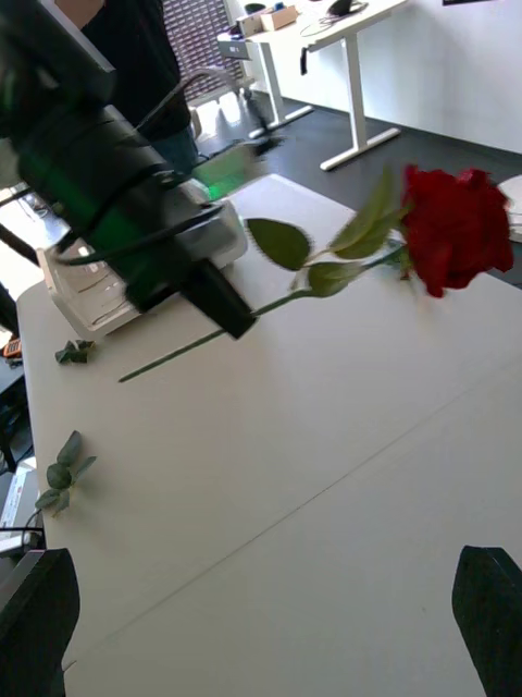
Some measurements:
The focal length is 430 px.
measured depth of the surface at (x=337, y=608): 16 inches.
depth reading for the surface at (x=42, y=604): 3 inches.
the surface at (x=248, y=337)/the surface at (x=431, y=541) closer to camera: The surface at (x=431, y=541).
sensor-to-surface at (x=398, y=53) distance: 97 inches.
